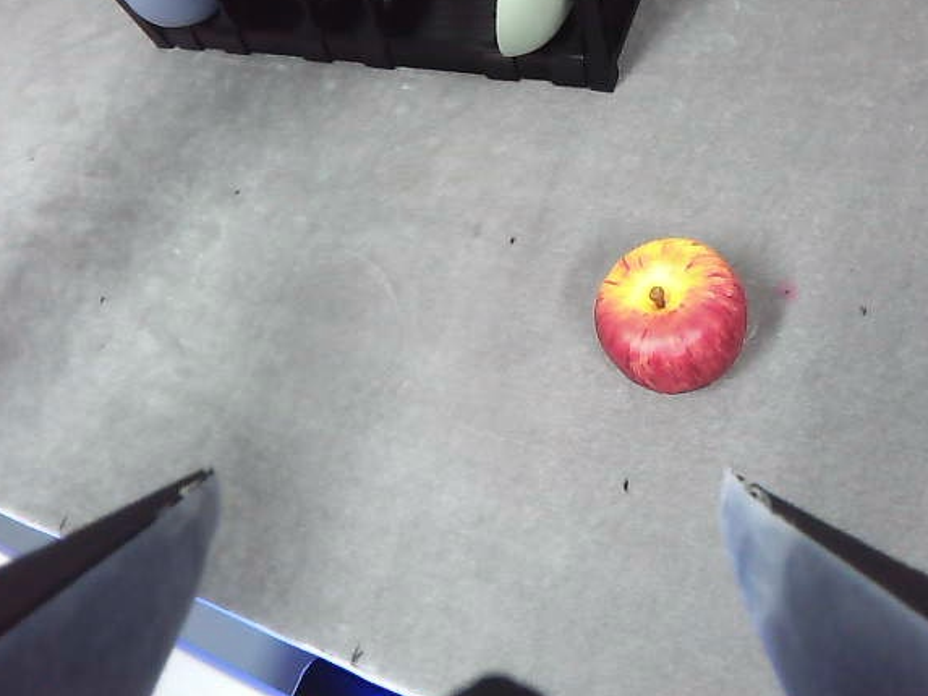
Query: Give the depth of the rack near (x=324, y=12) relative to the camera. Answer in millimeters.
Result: About 534mm.
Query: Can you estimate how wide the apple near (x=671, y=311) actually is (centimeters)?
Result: About 7.2cm.
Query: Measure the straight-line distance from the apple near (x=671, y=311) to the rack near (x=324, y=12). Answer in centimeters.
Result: About 36.5cm.
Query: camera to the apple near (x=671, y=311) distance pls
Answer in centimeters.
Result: About 33.3cm.
